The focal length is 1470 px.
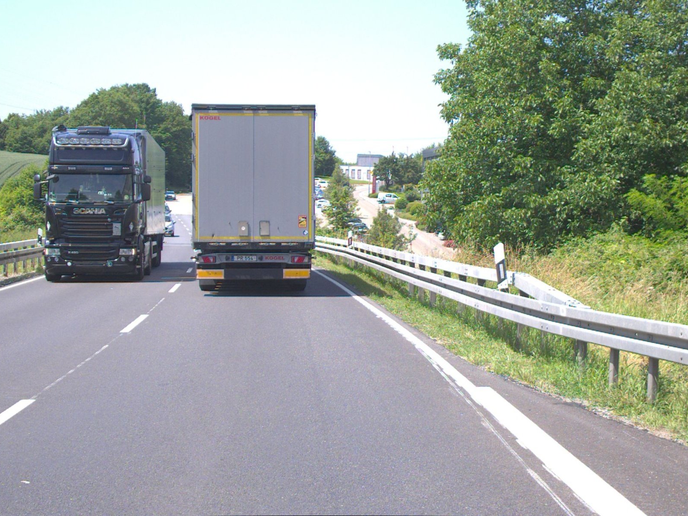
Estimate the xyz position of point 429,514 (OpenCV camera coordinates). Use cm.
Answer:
(47, 140, 809)

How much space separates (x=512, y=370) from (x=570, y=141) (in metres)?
31.5

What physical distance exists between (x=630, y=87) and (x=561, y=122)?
336 cm

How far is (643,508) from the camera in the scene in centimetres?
831

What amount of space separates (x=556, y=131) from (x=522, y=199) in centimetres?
269

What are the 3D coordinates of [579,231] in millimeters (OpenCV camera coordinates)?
(7636, -833, 47882)

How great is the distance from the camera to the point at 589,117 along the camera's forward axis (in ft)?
150

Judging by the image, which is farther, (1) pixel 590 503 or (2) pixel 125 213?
(2) pixel 125 213

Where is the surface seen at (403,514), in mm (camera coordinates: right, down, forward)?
(328, 1397, 8105)

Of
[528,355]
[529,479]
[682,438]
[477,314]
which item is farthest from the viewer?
[477,314]

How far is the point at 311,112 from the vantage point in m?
30.0

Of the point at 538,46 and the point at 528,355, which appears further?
the point at 538,46

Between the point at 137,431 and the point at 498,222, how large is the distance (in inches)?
1418

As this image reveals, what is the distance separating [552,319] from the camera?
1587 centimetres

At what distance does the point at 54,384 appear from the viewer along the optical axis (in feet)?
47.1

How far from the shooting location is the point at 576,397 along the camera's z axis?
13.5 m

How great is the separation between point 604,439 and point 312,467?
8.19 feet

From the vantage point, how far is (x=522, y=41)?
1792 inches

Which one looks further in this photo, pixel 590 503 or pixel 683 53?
pixel 683 53

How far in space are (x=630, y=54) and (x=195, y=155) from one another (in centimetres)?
1936

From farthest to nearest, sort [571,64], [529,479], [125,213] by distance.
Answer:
[571,64] > [125,213] > [529,479]

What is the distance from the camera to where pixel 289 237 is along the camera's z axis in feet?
97.8

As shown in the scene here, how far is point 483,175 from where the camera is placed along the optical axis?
4885 cm
